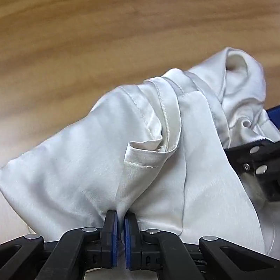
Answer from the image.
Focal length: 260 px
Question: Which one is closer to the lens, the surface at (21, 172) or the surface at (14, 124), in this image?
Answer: The surface at (21, 172).

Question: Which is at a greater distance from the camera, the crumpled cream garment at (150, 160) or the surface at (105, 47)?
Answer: The surface at (105, 47).

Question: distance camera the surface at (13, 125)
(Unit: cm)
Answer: 19.0 centimeters.

